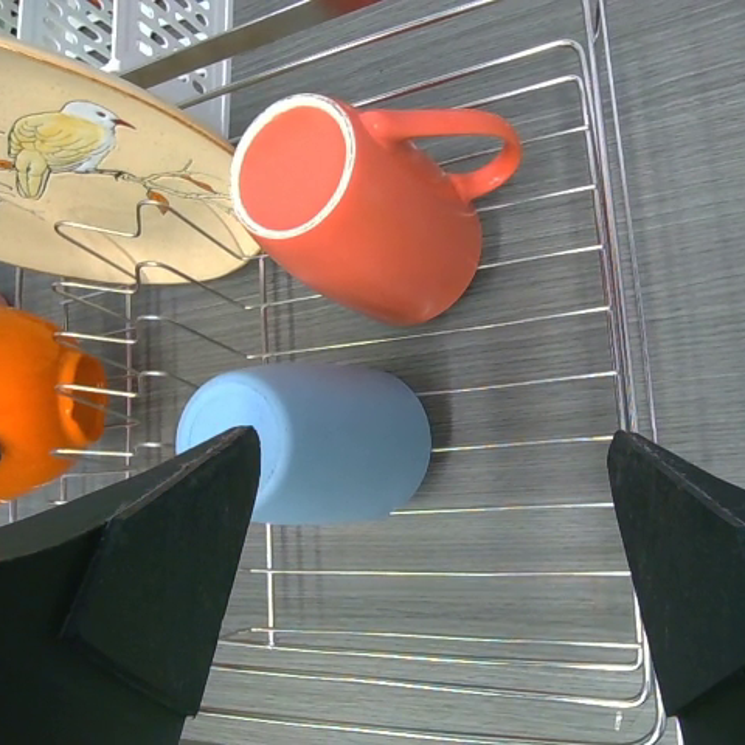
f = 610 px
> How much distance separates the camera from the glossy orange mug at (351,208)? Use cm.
21.8 cm
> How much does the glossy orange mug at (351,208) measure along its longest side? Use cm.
11.2 cm
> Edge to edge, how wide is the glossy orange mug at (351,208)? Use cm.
7.8 cm
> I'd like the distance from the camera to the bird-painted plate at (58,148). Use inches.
11.3 in
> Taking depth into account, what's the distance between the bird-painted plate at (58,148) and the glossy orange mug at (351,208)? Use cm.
17.2 cm
